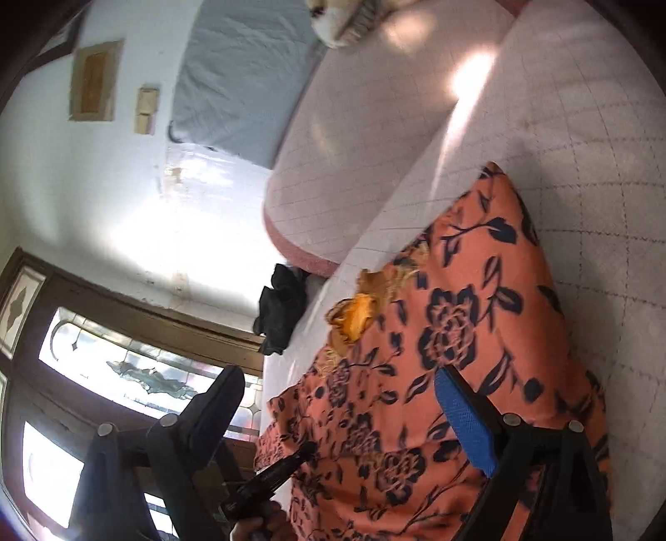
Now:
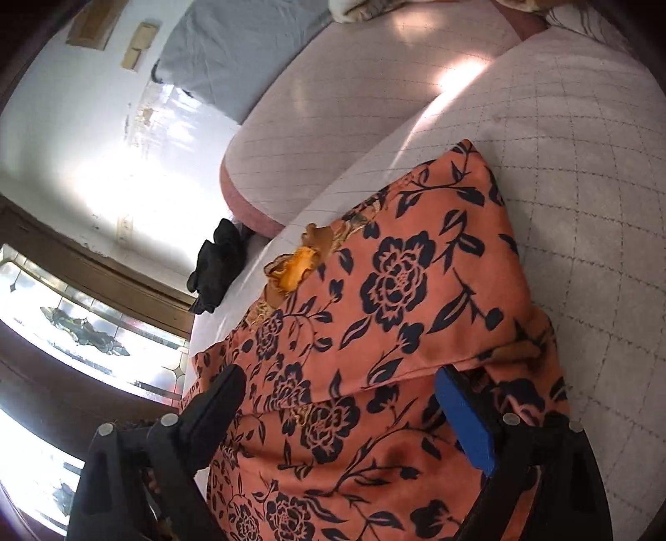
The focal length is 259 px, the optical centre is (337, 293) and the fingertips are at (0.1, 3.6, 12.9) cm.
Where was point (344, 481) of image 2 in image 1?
[411, 525]
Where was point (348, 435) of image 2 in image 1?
[417, 482]
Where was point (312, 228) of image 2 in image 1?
[366, 273]
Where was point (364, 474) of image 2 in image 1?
[429, 520]
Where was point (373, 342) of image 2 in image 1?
[433, 399]
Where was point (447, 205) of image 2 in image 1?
[484, 251]
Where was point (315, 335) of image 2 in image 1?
[380, 387]
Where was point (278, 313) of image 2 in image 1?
[344, 362]
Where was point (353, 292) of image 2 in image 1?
[411, 346]
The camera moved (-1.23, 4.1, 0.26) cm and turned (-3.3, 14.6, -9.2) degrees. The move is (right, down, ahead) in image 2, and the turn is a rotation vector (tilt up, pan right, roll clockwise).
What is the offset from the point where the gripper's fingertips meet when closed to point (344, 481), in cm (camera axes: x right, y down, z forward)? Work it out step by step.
Same point in image 1: (411, 525)
Lens distortion: too large to triangulate
Depth by eye ≈ 13.9 cm
Right of the camera ≈ 0.4 cm
Down from the camera ≈ 12.6 cm
Offset = (right, down, depth) − fingertips = (0.4, 12.6, 13.9) − (0.1, 3.6, 12.9) = (0.3, 9.0, 1.0) cm
Between the fingers? no
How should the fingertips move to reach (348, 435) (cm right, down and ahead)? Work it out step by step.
Same point in image 1: (417, 482)
Lens distortion: too large to triangulate
Depth by eye ≈ 17.8 cm
Right of the camera ≈ 0.8 cm
Down from the camera ≈ 11.0 cm
Offset = (right, down, depth) − fingertips = (0.8, 11.0, 17.8) − (0.1, 3.6, 12.9) = (0.7, 7.4, 4.9) cm
Between the fingers? no
